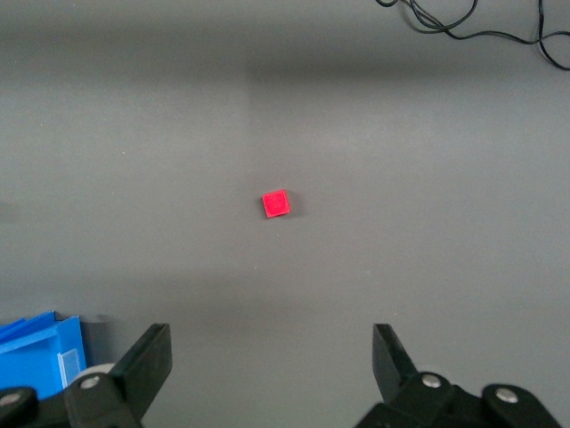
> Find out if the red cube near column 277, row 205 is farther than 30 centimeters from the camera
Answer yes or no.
Yes
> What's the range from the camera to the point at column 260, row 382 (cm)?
60.9 centimeters
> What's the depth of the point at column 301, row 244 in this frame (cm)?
59.0 centimeters
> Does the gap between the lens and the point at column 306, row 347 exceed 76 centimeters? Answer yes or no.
No
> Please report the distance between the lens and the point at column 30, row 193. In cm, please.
59.1 centimeters
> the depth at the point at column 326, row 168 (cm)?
57.6 centimeters
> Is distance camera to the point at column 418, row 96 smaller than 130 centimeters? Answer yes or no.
Yes
